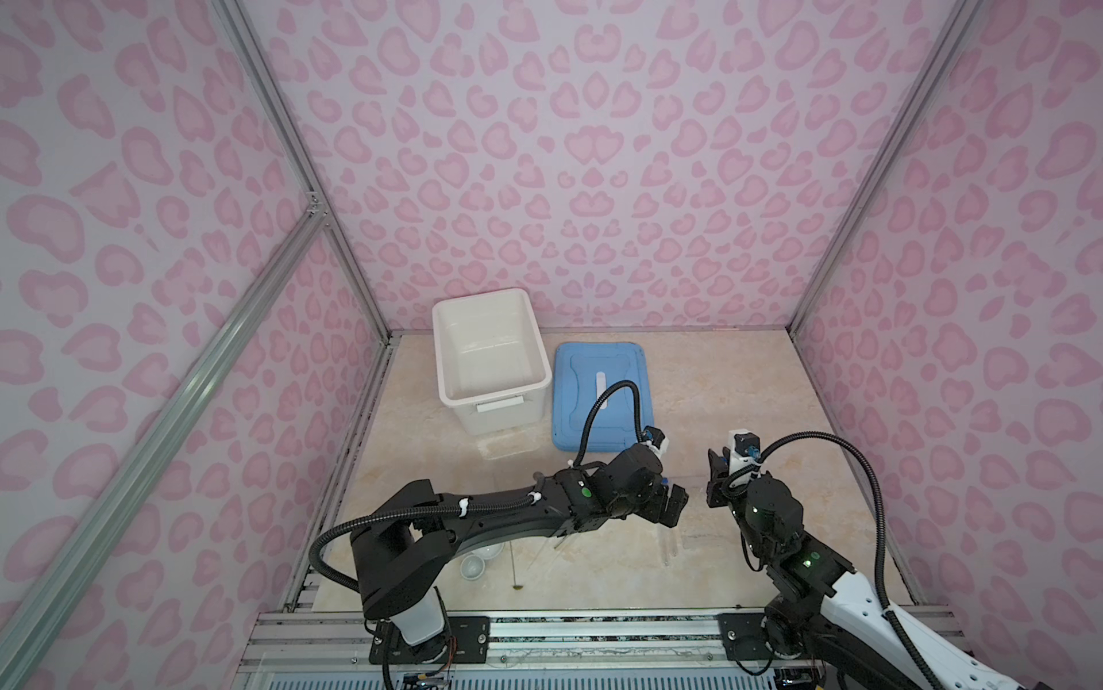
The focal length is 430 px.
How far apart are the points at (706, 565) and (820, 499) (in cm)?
29.8
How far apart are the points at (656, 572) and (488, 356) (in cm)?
66.0
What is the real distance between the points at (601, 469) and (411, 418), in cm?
60.6
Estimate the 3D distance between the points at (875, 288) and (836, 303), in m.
0.14
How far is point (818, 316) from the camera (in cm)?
116.6
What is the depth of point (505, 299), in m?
1.09
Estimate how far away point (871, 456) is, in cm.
97.4
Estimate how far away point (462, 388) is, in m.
1.10
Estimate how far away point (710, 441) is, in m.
1.01
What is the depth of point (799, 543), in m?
0.62
